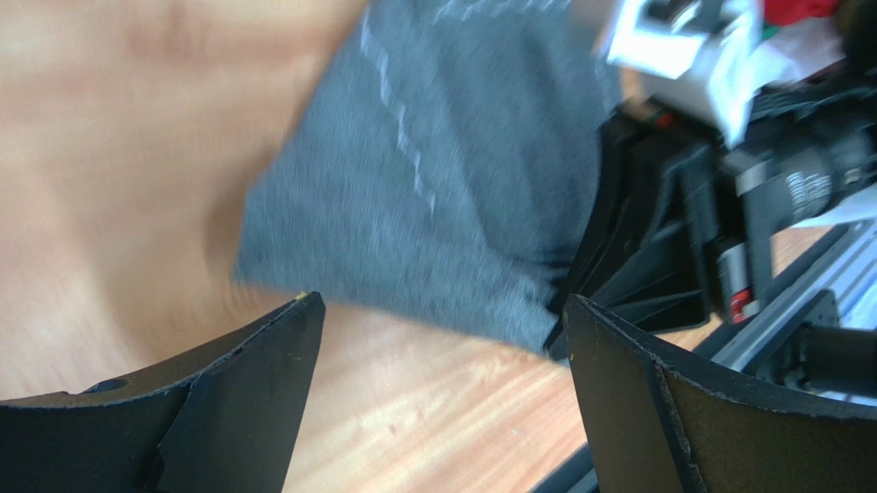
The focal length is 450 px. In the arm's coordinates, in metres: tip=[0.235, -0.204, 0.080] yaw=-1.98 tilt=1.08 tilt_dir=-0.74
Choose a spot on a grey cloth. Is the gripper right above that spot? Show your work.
Grey cloth: at (421, 197)
Where the gripper would land: (375, 304)
Gap right in the image ≈ 0.027 m
Gap up in the image ≈ 0.054 m
Image right, in the arm's axes = (cos(yaw), sin(yaw)) = (cos(-1.98), sin(-1.98)) = (-0.398, -0.917)
Image up, in the arm's axes = (-sin(yaw), cos(yaw)) = (0.917, -0.398)
Move = gap right * image right + gap up * image up = 0.027 * (-0.398, -0.917) + 0.054 * (0.917, -0.398) = (0.039, -0.046) m
Goal = tip + move = (0.235, -0.204) + (0.039, -0.046) = (0.274, -0.250) m
Length of the move = sqrt(0.039^2 + (-0.046)^2) = 0.060 m
Lined up (within 0.02 m)? 0.060 >= 0.02, so no
